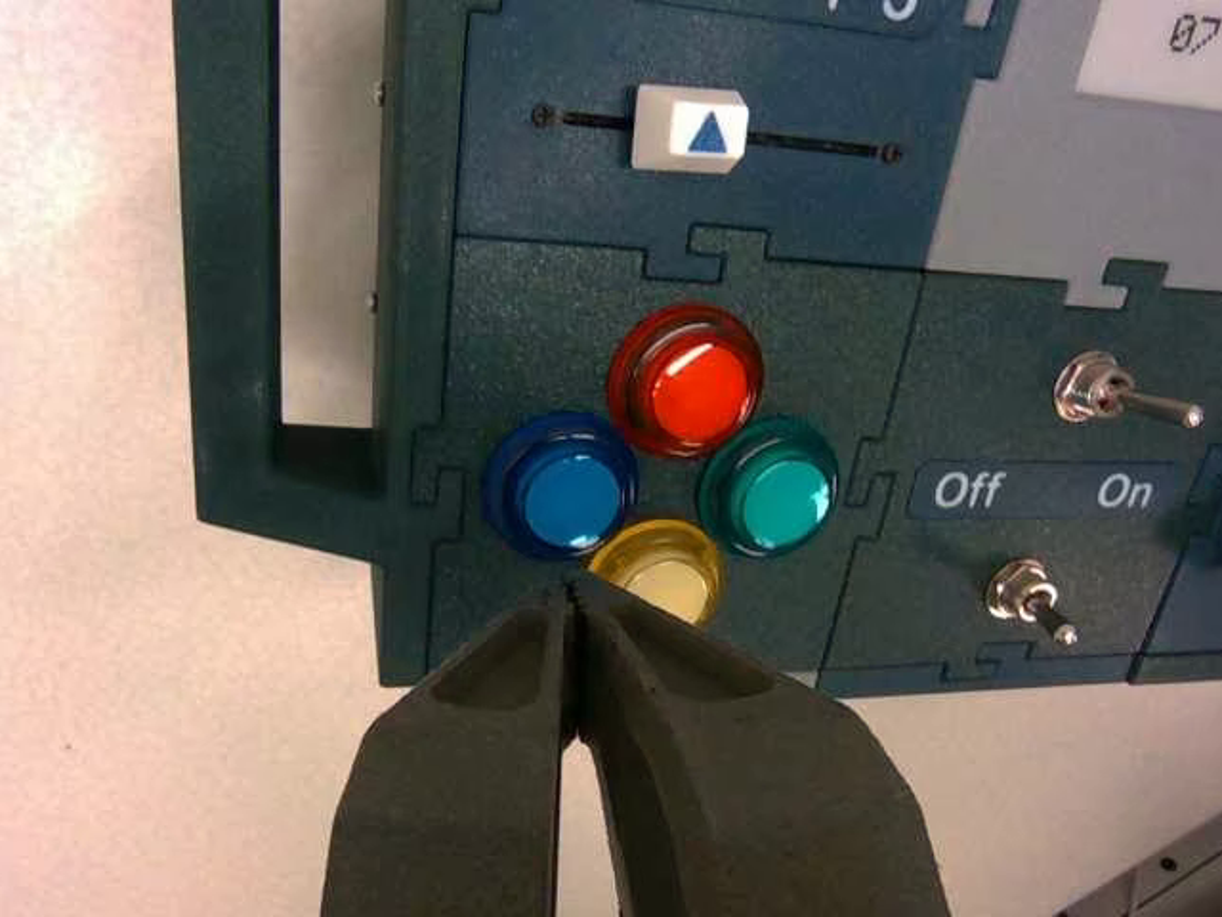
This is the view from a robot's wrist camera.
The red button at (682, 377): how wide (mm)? Looks like 30 millimetres.
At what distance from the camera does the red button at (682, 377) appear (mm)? About 162 millimetres.
